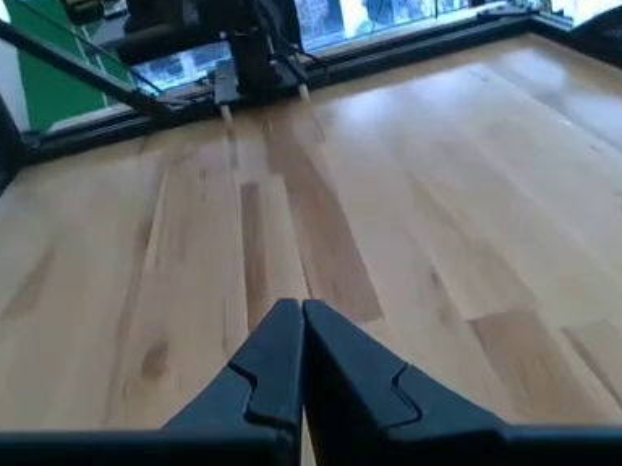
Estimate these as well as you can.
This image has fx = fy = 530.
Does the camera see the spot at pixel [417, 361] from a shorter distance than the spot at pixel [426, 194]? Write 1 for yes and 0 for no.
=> 1
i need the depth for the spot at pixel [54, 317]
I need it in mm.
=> 401 millimetres
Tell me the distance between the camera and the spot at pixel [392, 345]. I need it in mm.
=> 320 millimetres
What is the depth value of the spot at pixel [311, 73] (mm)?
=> 707 millimetres
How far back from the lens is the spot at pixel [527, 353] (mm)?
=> 298 millimetres
